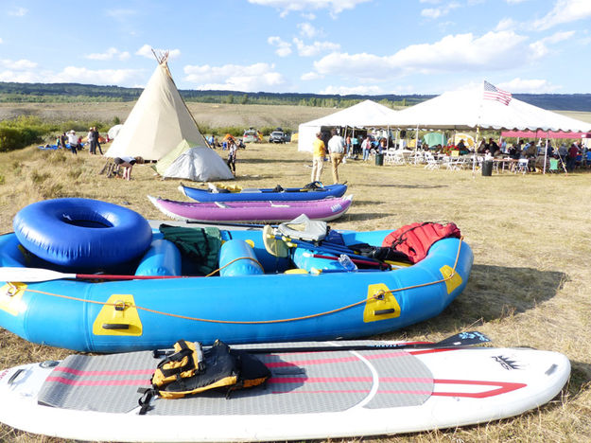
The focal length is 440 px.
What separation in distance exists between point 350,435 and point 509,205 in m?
9.55

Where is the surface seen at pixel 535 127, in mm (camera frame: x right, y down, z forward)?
(9279, -3635, 16844)

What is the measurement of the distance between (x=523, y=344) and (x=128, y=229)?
150 inches

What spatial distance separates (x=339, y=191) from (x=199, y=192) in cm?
295

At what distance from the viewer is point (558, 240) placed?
24.3 feet

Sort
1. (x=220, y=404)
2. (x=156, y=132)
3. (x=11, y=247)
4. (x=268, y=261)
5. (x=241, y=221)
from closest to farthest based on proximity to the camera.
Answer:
(x=220, y=404)
(x=11, y=247)
(x=268, y=261)
(x=241, y=221)
(x=156, y=132)

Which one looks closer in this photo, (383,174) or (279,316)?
(279,316)

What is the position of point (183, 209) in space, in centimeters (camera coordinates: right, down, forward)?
(-195, -21, 761)

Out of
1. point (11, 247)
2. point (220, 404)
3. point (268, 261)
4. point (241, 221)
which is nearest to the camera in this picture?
point (220, 404)

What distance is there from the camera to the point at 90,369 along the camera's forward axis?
307 cm

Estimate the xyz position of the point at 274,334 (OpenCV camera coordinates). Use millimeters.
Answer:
(-168, 912, 3518)

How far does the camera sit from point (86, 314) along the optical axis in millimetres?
3307

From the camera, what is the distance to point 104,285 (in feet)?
11.4

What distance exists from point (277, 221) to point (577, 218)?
21.7 feet

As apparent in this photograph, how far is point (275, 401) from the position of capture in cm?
279

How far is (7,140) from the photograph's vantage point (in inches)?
930

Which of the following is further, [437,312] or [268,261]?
[268,261]

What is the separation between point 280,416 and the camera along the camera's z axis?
105 inches

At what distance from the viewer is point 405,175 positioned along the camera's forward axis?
1728cm

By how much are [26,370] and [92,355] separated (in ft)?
1.64

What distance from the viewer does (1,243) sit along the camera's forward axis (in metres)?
4.01

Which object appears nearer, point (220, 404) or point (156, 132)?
point (220, 404)

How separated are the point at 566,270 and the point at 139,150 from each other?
14184 millimetres
